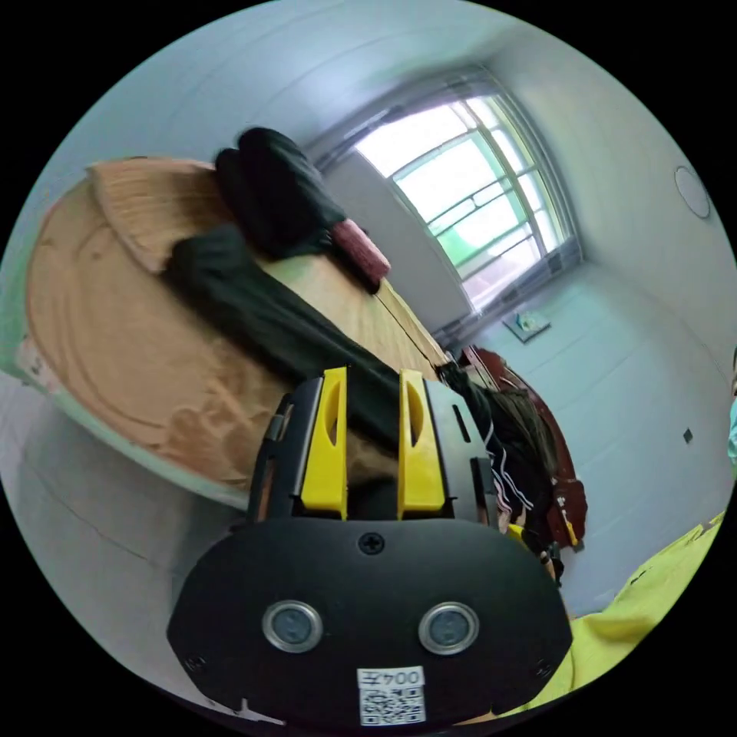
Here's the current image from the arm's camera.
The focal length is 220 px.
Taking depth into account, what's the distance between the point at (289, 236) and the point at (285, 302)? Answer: around 0.15 metres
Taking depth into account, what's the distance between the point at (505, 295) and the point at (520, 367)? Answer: around 1.10 metres
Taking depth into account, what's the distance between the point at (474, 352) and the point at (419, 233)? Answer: around 1.56 metres
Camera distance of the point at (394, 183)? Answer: around 1.75 metres
